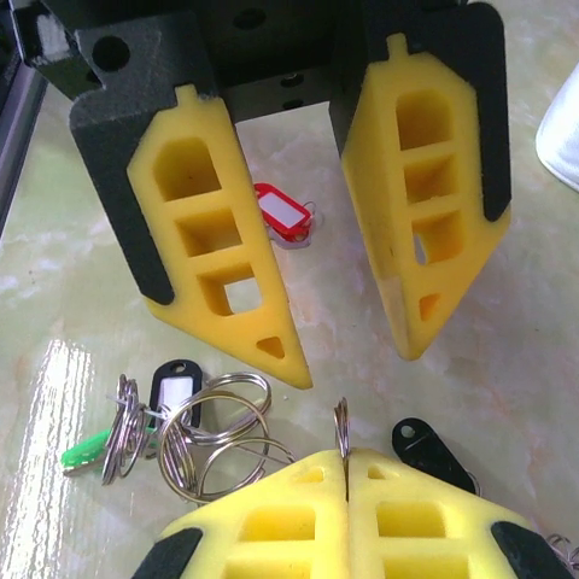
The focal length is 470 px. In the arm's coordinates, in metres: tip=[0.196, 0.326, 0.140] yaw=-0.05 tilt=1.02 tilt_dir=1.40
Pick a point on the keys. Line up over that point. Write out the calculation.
Keys: at (179, 396)
Spot straight below the gripper: (289, 537)
Error right in the picture ≈ -0.053 m
Error up in the picture ≈ 0.055 m
Picture right, in the arm's axes = (cos(yaw), sin(yaw)) = (cos(-0.05), sin(-0.05)) = (0.999, -0.050)
Picture up, in the arm's axes = (-sin(yaw), cos(yaw)) = (0.050, 0.999)
Move = error right * picture right + error up * picture up = -0.053 * (0.999, -0.050) + 0.055 * (0.050, 0.999) = (-0.050, 0.058) m
Target = tip + move = (0.196, 0.326) + (-0.050, 0.058) = (0.146, 0.384) m
Distance to move = sqrt((-0.050)^2 + 0.058^2) = 0.077 m
Lined up before moving (within 0.02 m)? 0.077 >= 0.02, so no
